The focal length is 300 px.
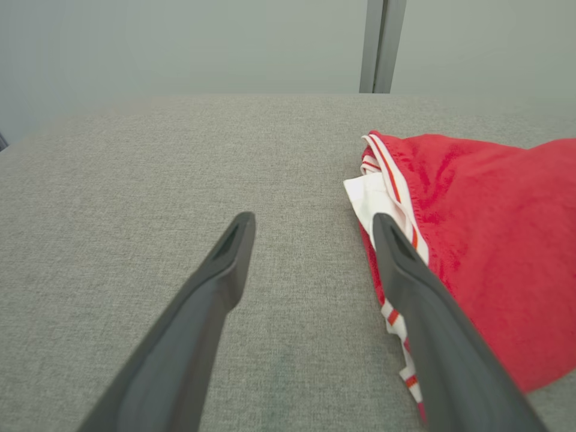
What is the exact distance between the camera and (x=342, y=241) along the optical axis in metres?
0.20

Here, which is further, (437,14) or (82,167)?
(437,14)

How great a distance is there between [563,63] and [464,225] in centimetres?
76.8

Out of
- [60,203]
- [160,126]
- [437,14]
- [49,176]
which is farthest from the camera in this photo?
[437,14]

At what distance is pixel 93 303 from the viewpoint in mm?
177

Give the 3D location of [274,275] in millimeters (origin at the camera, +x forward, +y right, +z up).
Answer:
(184, -8, -37)

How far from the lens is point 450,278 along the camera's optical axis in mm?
147

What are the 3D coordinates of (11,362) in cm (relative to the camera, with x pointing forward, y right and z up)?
(15.7, -14.8, -7.8)

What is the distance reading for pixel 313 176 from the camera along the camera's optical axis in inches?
9.74

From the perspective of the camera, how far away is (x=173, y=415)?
0.06m

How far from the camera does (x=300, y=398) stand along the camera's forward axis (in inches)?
5.51

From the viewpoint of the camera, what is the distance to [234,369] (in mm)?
150

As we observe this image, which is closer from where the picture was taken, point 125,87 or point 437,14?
point 437,14

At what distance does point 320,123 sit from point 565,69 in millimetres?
716

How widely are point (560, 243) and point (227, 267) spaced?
0.17 metres

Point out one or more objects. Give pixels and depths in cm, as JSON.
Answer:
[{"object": "garment", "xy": [521, 240], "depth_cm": 15.1}]

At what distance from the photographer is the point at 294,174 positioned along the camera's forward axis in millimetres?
250

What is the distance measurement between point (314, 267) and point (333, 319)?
3.5 centimetres
